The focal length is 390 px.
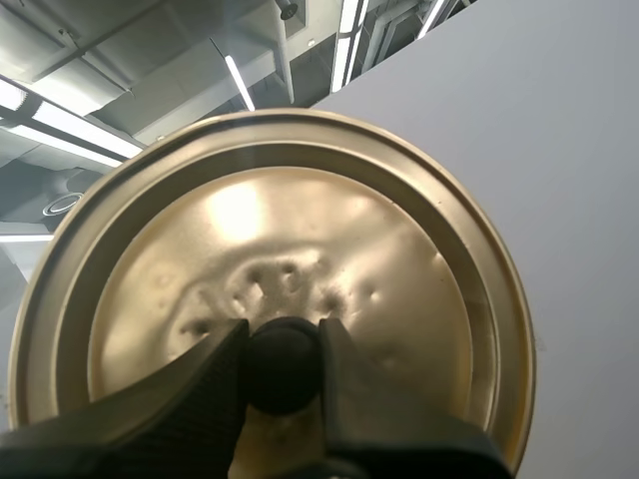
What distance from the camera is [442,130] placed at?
0.419 m

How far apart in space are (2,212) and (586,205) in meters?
2.821

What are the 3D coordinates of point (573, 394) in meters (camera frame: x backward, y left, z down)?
(-0.367, -0.236, 0.149)

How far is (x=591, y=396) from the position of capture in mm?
368

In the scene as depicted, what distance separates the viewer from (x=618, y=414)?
0.374 meters

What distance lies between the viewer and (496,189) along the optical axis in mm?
393

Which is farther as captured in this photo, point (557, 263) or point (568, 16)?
point (568, 16)

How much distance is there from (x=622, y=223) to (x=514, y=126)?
0.139m

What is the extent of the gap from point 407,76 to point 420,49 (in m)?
0.040

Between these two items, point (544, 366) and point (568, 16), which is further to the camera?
point (568, 16)

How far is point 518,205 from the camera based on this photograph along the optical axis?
0.386 meters

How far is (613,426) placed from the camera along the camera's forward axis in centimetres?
37.5

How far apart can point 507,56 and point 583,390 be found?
35.8 cm

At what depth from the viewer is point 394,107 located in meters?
0.433

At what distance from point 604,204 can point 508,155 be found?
10.0cm

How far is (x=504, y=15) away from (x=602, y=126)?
171 millimetres

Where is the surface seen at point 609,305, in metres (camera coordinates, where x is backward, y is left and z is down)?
(-0.363, -0.267, 0.064)

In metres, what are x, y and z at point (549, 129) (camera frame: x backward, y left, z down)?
(-0.400, -0.232, -0.114)

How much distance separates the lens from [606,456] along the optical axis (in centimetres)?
37.7

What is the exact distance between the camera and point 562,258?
36.7 centimetres
